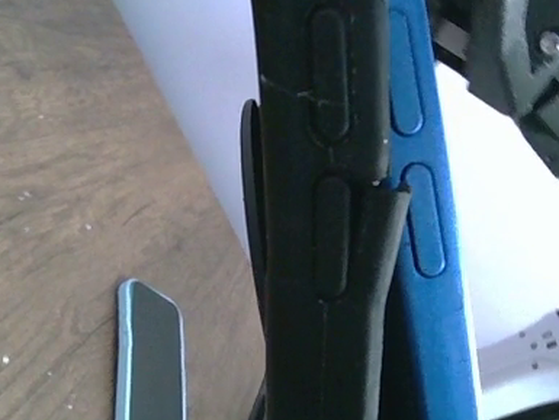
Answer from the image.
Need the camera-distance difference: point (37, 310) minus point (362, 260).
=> 13.6 inches
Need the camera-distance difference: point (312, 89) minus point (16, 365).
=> -12.3 inches
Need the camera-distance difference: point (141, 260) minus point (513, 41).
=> 15.1 inches
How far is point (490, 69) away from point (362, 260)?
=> 5.3 inches
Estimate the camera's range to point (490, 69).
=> 6.7 inches
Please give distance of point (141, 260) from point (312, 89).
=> 20.2 inches
